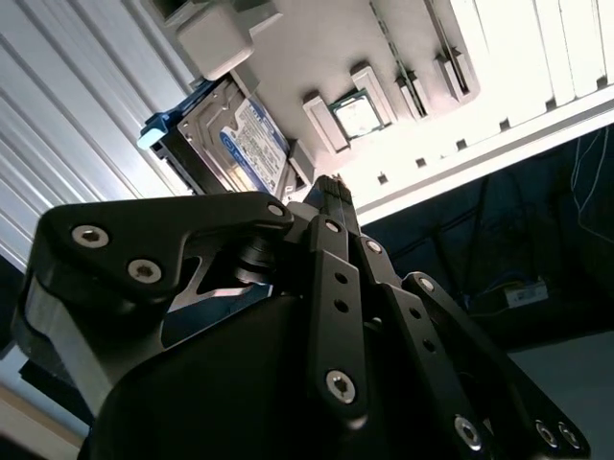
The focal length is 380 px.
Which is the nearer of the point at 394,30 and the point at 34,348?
the point at 34,348

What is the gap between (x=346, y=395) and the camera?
6.5cm

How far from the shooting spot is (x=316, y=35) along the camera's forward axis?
30.5 cm

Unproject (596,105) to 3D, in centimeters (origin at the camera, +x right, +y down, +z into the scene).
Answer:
(25.4, -10.7, 32.8)

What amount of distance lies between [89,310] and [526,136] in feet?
1.252

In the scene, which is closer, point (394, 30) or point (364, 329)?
point (364, 329)

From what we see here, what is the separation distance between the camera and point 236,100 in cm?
28.3

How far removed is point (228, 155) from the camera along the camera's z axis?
0.773 ft

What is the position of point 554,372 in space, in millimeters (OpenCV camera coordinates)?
(1015, 591, 1535)

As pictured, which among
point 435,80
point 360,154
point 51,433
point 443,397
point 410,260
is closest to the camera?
point 443,397

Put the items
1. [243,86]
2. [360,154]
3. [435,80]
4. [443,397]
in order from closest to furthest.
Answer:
1. [443,397]
2. [243,86]
3. [435,80]
4. [360,154]

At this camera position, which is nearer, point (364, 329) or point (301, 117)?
point (364, 329)

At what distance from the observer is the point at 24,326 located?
0.270ft

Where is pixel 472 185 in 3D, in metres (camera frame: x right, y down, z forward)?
(0.541, -0.139, 1.228)

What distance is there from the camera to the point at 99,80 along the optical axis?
0.341 metres

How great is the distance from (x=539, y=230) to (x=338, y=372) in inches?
59.14

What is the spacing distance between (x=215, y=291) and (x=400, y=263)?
1.361 m

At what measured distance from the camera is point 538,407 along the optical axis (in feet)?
0.275

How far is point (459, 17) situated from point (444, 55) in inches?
1.14

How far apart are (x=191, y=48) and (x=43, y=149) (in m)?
0.287

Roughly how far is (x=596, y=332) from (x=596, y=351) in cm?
10.7

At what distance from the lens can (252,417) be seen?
0.062 m

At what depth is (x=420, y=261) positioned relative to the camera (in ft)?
4.606
